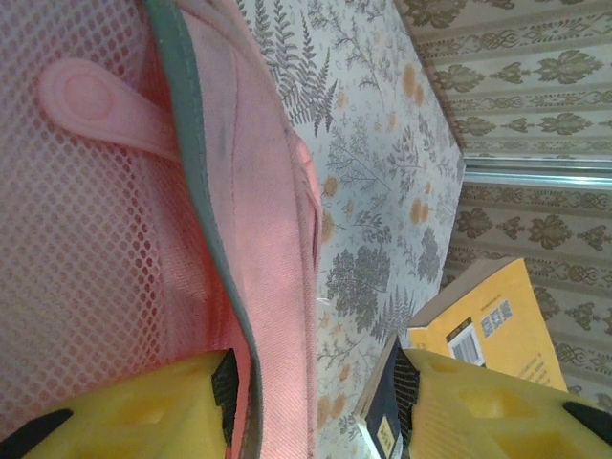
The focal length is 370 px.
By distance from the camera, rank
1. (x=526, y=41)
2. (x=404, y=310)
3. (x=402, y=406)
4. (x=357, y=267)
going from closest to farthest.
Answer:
(x=402, y=406), (x=357, y=267), (x=526, y=41), (x=404, y=310)

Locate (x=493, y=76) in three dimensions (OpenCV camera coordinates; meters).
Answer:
(0.265, -0.220, 0.530)

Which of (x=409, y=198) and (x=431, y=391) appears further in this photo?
(x=409, y=198)

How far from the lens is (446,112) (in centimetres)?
64.6

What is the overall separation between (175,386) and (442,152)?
1.999 feet

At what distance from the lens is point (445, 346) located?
0.750 ft

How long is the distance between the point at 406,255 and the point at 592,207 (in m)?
0.41

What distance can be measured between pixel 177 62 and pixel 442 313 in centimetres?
20.7

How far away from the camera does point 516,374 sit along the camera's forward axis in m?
0.27

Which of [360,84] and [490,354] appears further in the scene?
[360,84]

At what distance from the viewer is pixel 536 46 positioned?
457 millimetres

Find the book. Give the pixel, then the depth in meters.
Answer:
(497, 325), 0.270 meters

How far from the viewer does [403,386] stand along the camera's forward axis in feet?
0.28

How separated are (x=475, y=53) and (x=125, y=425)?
0.57 meters

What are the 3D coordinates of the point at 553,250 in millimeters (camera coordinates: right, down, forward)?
(454, 37, 687)

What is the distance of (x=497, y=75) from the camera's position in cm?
52.4

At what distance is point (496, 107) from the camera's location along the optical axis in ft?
1.96

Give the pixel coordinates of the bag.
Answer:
(105, 239)

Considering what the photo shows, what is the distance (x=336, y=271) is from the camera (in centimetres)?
37.9
